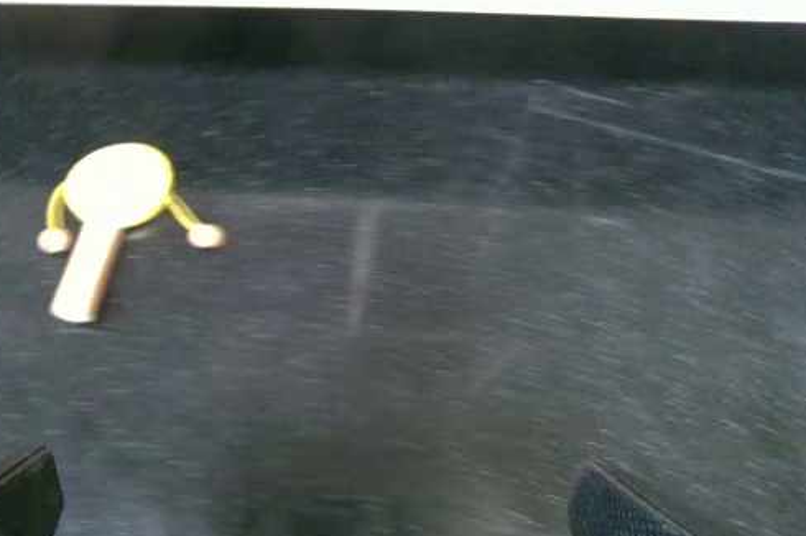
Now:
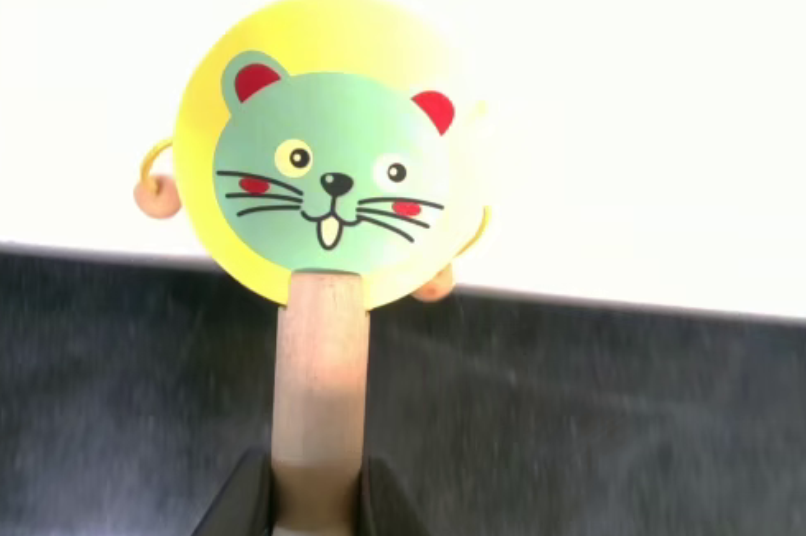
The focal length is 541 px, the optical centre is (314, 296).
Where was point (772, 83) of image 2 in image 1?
out of view
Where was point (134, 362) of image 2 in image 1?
[463, 156]
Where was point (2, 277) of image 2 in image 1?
[363, 108]
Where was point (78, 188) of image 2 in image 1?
out of view
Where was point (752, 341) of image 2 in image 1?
out of view
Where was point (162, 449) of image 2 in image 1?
[495, 211]
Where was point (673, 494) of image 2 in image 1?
out of view
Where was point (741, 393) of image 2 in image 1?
out of view
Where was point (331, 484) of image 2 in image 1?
moved
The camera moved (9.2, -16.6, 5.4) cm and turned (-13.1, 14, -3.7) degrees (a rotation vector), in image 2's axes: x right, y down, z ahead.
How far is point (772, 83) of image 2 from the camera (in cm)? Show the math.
In image 1: out of view, so can't triangulate
Depth by eye ≈ 21.9 cm
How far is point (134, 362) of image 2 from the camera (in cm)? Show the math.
In image 1: (463, 156)
Lens distortion: small
Without the rotation = (463, 156) rotated by (13.1, -14, 3.7) degrees = (347, 28)
Shift in y = 28 − 362 = -334 px
Pixels from centre = 28 − 296 = -268 px
Depth = (focal length × move down − pixels from centre × move ahead) ÷ shift = (541 × (-16.6) − (-268) × 5.4) ÷ (-334) = (-8980.6 − (-1447.2)) ÷ (-334) = -7533.4 ÷ (-334) = 22.6 cm
